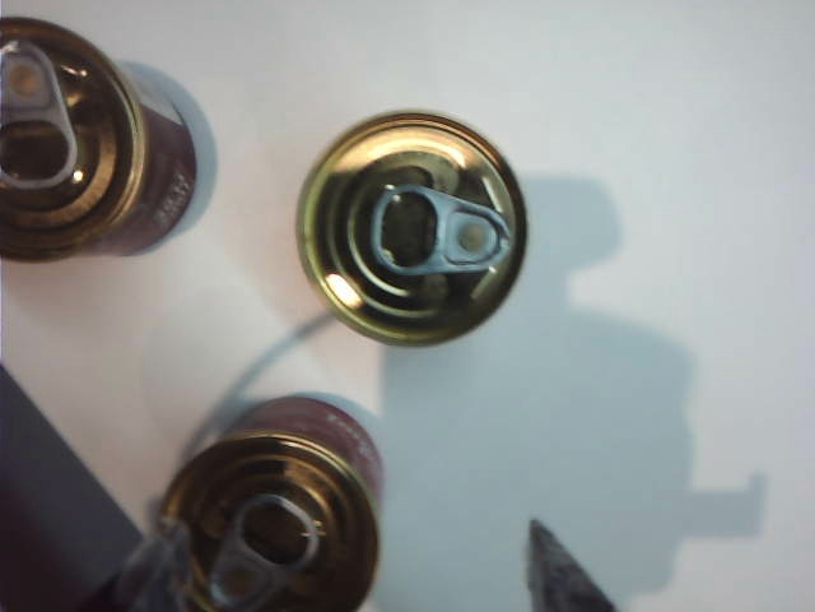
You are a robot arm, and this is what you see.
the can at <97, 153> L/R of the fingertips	left
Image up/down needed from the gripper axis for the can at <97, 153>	up
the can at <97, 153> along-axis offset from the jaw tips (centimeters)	6.9
